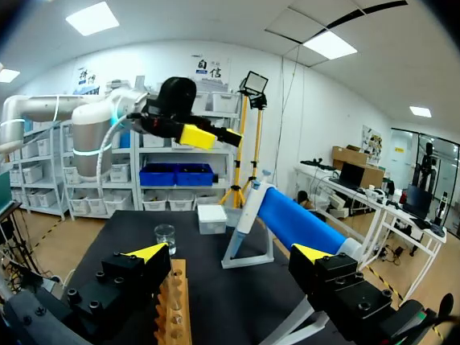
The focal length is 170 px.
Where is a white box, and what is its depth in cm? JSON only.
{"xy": [212, 218], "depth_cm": 62.5}
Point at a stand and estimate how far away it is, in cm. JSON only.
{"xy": [300, 224], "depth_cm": 23.7}
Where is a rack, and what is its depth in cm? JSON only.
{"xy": [175, 316], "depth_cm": 21.6}
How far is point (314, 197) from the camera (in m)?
2.634
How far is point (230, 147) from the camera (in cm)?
226.7
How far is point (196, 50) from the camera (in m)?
1.849
